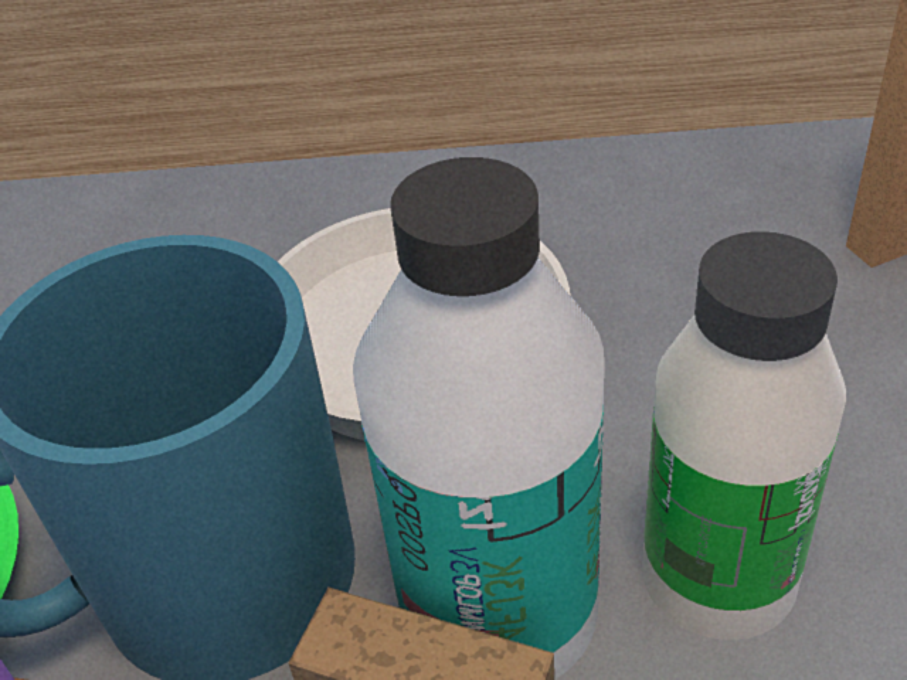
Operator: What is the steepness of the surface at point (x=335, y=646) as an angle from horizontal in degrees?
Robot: 0
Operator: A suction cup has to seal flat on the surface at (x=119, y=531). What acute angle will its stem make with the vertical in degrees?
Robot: 90
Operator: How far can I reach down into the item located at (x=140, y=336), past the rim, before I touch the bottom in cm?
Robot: 10
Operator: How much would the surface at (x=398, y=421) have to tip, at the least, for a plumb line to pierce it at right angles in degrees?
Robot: 61
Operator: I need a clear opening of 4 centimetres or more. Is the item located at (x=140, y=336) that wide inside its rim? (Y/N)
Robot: Y
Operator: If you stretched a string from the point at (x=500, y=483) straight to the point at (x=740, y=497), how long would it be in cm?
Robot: 7
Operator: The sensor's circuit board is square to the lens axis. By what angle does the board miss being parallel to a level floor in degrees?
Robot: 47
